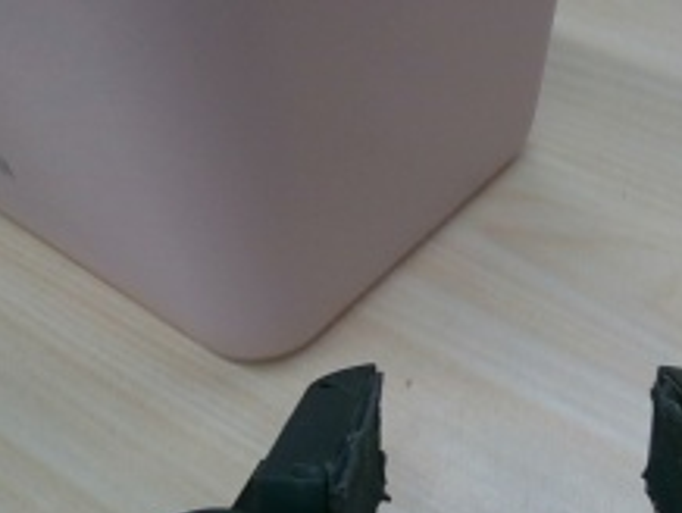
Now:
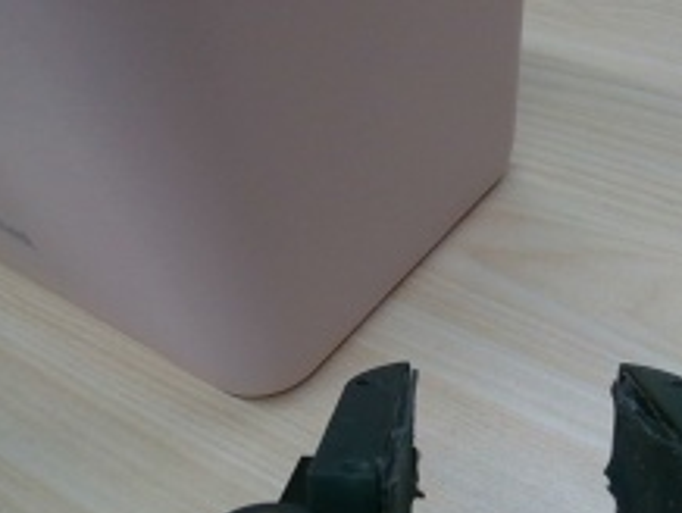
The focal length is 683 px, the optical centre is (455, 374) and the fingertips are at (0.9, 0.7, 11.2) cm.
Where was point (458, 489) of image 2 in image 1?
[464, 474]
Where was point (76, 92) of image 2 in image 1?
out of view
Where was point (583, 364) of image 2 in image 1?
[599, 353]
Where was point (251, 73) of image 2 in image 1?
out of view
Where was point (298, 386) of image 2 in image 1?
[297, 352]
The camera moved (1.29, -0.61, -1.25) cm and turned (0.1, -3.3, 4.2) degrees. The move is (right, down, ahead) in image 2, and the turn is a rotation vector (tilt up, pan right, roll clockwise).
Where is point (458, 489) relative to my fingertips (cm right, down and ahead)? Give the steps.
Same point in image 1: (464, 474)
Lens distortion: small
Without the rotation = (464, 474) rotated by (-0.1, 3.3, -4.2) degrees = (511, 473)
Parallax in x = 511 − 458 = 53 px
Pixels from centre = 511 − 455 = 56 px
Depth = (focal length × move right − pixels from centre × move ahead) ÷ parallax = (683 × 1.29 − 56 × (-1.25)) ÷ 53 = (881.07 − (-70)) ÷ 53 = 951.07 ÷ 53 = 17.9 cm
Right of the camera = (x − centre x) × depth ÷ focal length = (458 − 455) × 17.9 ÷ 683 = 0.1 cm
Down from the camera = (y − centre y) × depth ÷ focal length = (489 − 374) × 17.9 ÷ 683 = 3.0 cm
Offset = (right, down, depth) − fingertips = (0.1, 3.0, 17.9) − (0.9, 0.7, 11.2) = (-0.8, 2.3, 6.7) cm
If I closed now, would that point be between the fingertips? no
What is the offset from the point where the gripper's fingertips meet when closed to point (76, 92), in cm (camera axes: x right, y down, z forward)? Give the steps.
Same point in image 1: out of view, so can't triangulate
Depth ≈ 12.3 cm
Right of the camera = (x − centre x) × depth ÷ focal length = (76 − 455) × 12.3 ÷ 683 = -6.8 cm
Down from the camera = (y − centre y) × depth ÷ focal length = (92 − 374) × 12.3 ÷ 683 = -5.1 cm
Offset = (right, down, depth) − fingertips = (-6.8, -5.1, 12.3) − (0.9, 0.7, 11.2) = (-7.7, -5.8, 1.1) cm
If I closed now, would that point be between the fingertips? no
